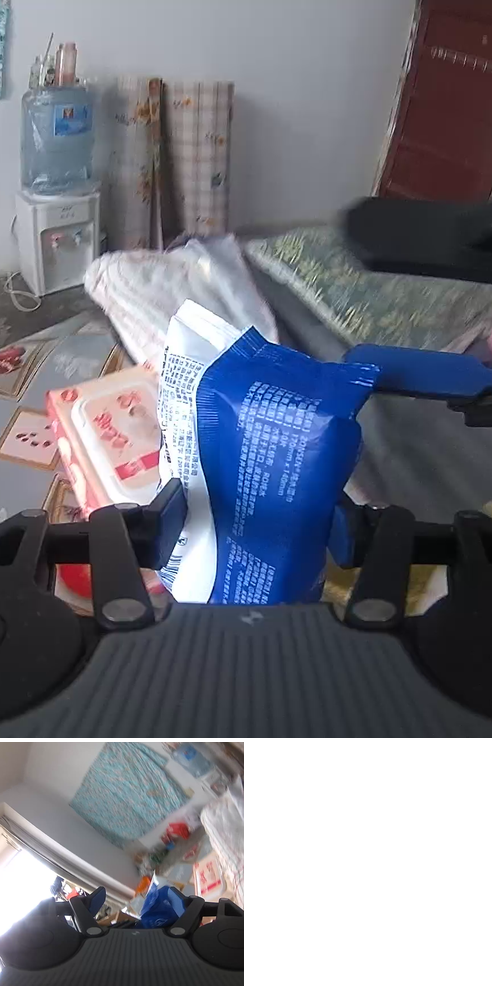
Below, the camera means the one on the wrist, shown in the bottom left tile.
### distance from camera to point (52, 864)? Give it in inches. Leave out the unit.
75.5

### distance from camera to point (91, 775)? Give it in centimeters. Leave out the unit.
155.1

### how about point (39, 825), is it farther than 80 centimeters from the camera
Yes

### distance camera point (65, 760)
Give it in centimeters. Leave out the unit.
147.2

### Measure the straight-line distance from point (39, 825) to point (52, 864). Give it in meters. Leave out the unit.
0.598

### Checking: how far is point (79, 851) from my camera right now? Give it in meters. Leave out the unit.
1.859

